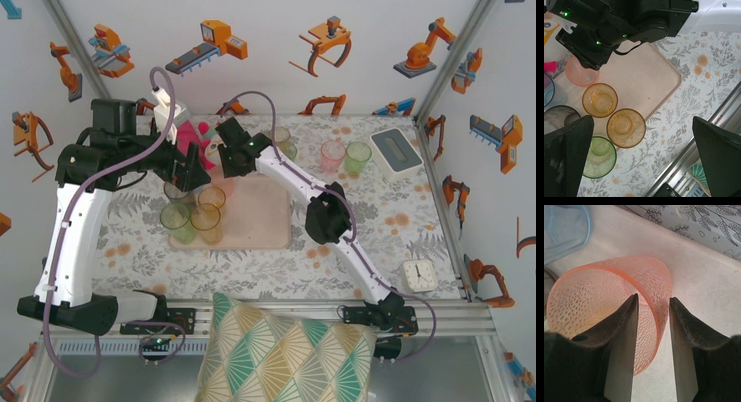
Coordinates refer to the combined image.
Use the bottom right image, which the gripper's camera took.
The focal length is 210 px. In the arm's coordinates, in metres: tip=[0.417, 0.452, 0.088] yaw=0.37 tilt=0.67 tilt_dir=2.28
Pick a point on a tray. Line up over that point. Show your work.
Tray: pixel (724, 290)
Going straight down, the gripper lands at: (670, 278)
Error right in the picture ≈ 0.052 m
Error up in the picture ≈ -0.010 m
Picture right, in the arm's axes = (cos(yaw), sin(yaw)) = (cos(0.37), sin(0.37)) = (0.932, 0.362)
Picture up, in the arm's axes = (-sin(yaw), cos(yaw)) = (-0.362, 0.932)
Move = error right · picture right + error up · picture up = 0.052 · (0.932, 0.362) + (-0.010) · (-0.362, 0.932) = (0.052, 0.010) m
Target = tip + move = (0.417, 0.452) + (0.052, 0.010) = (0.469, 0.462) m
Length of the move = √(0.052² + 0.010²) = 0.053 m
Lined up before moving (within 0.02 m)? 0.053 ≥ 0.02, so no
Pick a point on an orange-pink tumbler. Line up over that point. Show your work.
Orange-pink tumbler: pixel (591, 301)
Going straight down, the gripper lands at: (670, 278)
Error right in the picture ≈ -0.054 m
Error up in the picture ≈ -0.008 m
Picture right, in the arm's axes = (cos(yaw), sin(yaw)) = (cos(0.37), sin(0.37)) = (0.932, 0.362)
Picture up, in the arm's axes = (-sin(yaw), cos(yaw)) = (-0.362, 0.932)
Move = error right · picture right + error up · picture up = -0.054 · (0.932, 0.362) + (-0.008) · (-0.362, 0.932) = (-0.047, -0.027) m
Target = tip + move = (0.417, 0.452) + (-0.047, -0.027) = (0.370, 0.425) m
Length of the move = √((-0.047)² + (-0.027)²) = 0.054 m
Lined up before moving (within 0.02 m)? 0.054 ≥ 0.02, so no
